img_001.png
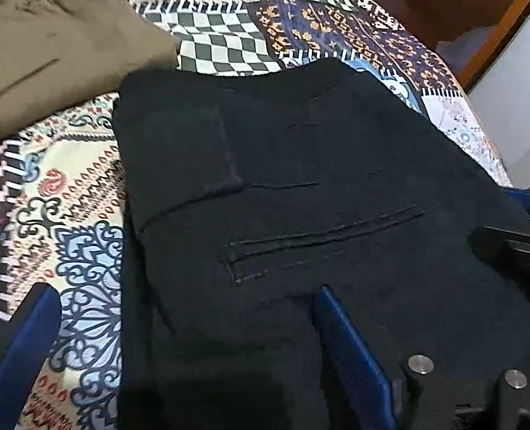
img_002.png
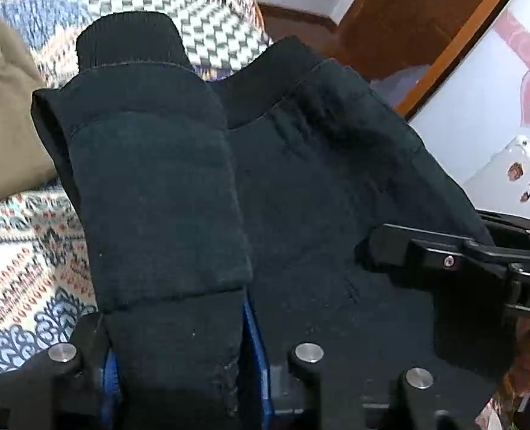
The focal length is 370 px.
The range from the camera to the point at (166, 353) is 8 cm.
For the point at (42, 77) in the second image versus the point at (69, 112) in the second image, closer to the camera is the point at (69, 112) in the second image.
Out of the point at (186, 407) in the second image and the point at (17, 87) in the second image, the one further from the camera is the point at (17, 87) in the second image.
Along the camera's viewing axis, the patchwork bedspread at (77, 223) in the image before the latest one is 17 cm out.
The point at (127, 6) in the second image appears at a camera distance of 42 cm.
